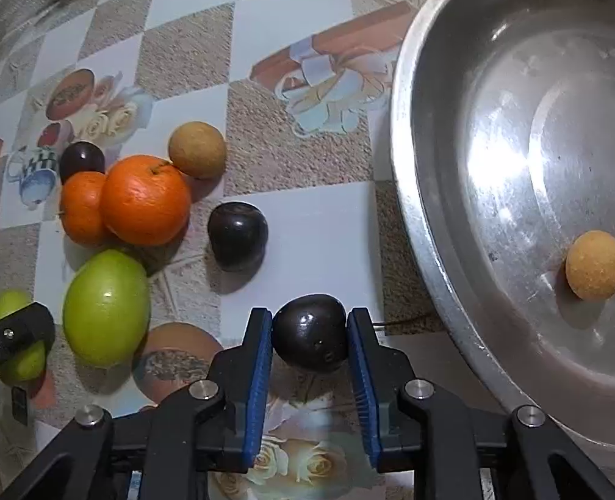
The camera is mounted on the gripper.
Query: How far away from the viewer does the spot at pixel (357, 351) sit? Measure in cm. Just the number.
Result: 10.0
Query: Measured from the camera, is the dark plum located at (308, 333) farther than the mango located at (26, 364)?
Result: No
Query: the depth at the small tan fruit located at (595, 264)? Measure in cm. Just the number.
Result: 10.2
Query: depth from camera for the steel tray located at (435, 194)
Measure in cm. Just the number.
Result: 11.9
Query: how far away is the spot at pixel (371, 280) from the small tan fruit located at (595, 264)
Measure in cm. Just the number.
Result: 8.5
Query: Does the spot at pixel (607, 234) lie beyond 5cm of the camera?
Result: Yes
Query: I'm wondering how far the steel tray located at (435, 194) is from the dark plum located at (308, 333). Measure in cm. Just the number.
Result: 6.2
